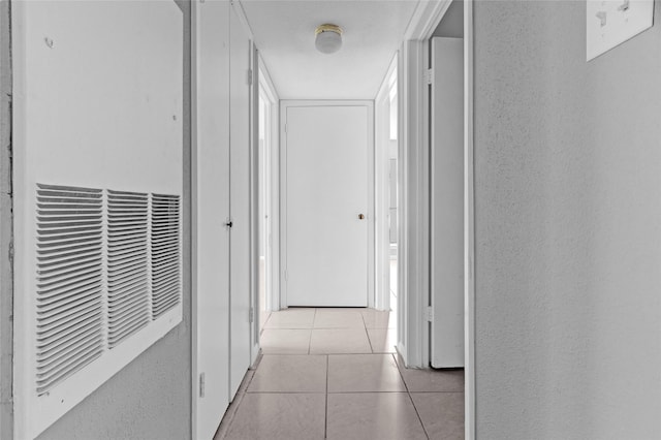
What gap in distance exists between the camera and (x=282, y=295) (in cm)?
423

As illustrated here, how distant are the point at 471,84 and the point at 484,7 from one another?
25cm

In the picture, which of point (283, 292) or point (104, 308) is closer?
point (104, 308)

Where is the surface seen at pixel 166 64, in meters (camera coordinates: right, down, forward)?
(-0.49, -0.46, 1.26)

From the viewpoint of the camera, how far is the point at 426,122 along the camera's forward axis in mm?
2580

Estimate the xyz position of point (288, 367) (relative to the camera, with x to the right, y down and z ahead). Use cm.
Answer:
(-26, 92, 263)

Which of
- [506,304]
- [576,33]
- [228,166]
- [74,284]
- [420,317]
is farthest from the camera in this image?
[420,317]

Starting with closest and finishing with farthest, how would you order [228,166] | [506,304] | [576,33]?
1. [576,33]
2. [506,304]
3. [228,166]

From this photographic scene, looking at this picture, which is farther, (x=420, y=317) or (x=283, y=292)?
(x=283, y=292)

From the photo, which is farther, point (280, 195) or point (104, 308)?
point (280, 195)

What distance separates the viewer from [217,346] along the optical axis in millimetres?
1837

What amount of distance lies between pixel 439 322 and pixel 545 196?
5.23 feet

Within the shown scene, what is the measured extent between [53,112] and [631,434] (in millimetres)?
1235

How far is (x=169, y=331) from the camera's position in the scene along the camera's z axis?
1.33m

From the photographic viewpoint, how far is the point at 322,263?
4262 millimetres

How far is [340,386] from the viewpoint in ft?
7.65

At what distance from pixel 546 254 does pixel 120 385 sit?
1.13 m

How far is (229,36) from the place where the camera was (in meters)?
2.09

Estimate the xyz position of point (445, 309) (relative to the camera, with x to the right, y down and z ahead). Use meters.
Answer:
(0.69, 0.54, 2.55)

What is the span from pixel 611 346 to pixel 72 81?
3.92 feet

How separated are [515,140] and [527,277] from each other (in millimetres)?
406

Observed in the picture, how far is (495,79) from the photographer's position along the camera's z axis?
4.52 feet

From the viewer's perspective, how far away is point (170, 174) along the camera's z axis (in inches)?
51.5
